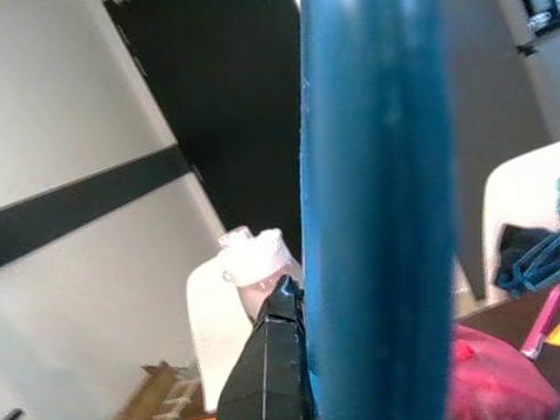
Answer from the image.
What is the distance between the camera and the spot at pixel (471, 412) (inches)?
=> 14.0 inches
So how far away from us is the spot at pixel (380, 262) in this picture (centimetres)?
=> 4.5 centimetres
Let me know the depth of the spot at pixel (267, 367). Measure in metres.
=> 0.075 metres
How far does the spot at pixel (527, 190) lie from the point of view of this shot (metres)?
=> 0.913 metres
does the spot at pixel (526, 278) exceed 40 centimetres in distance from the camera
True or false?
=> true
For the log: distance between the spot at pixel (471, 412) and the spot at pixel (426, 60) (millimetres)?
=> 376 millimetres
